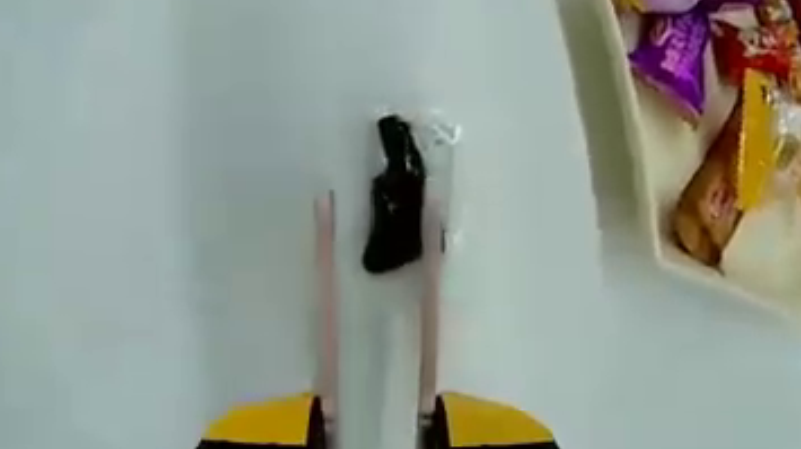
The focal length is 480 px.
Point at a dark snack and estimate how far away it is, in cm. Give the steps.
Pixel: (395, 242)
Edges: (391, 270), (401, 119)
Apparent span = √((401 - 391)² + (270 - 119)²) = 151 px
Actual span ≈ 5.2 cm
Depth = focal length · actual span / apparent span = 480 · 5.2 / 151 = 16.5 cm
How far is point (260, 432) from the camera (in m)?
0.08
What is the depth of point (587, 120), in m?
0.17
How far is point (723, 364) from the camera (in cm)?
16.3
